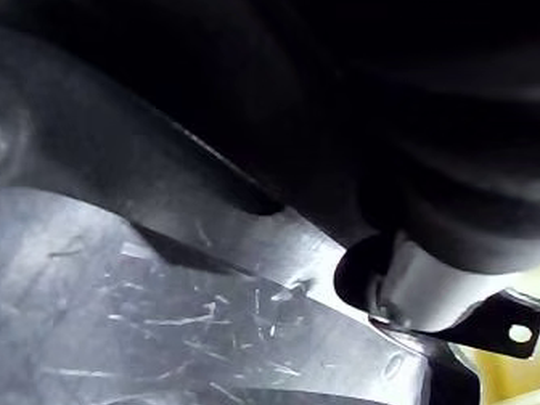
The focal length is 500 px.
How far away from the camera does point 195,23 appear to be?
141 millimetres

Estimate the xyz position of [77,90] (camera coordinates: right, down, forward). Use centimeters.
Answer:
(-4.2, -2.4, 11.0)

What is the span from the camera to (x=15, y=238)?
99 mm

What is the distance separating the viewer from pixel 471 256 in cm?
12.6

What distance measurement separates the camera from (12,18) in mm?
92

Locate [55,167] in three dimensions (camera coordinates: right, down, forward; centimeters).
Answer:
(-4.6, -0.8, 10.5)

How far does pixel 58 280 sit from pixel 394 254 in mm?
97

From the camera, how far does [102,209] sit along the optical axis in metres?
0.121

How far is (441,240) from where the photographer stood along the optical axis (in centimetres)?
12.9

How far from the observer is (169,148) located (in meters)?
0.134

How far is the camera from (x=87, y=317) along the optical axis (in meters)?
0.123

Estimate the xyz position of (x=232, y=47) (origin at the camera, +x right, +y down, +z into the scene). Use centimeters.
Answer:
(-1.2, -4.4, 15.5)

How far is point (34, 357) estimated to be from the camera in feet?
0.351
